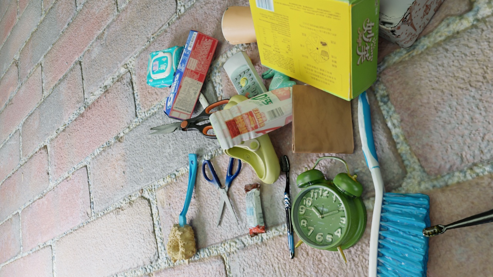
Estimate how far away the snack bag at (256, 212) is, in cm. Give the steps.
Edge pixels: (250, 183), (257, 234)
True size parallel to the image plane ≈ 10.0 cm
Apparent size = √((257 - 250)² + (234 - 183)²) = 51 px
Focal length ≈ 350 px
Distance from the camera = focal length · true size / apparent size = 350 · 10.0 / 51 = 68.6 cm
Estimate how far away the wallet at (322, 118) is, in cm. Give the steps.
Edge pixels: (308, 84), (308, 152)
True size parallel to the image plane ≈ 11.2 cm
Apparent size = 152 - 84 = 68 px
Distance from the camera = focal length · true size / apparent size = 350 · 11.2 / 68 = 57.6 cm
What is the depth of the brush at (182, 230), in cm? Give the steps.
Edge pixels: (189, 154), (187, 259)
True size parallel to the image plane ≈ 24.5 cm
Apparent size = √((189 - 187)² + (259 - 154)²) = 105 px
Distance from the camera = focal length · true size / apparent size = 350 · 24.5 / 105 = 81.7 cm
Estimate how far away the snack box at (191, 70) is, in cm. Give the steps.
Edge pixels: (205, 34), (175, 118)
True size parallel to the image plane ≈ 21.1 cm
Apparent size = √((205 - 175)² + (118 - 34)²) = 89 px
Distance from the camera = focal length · true size / apparent size = 350 · 21.1 / 89 = 83.0 cm
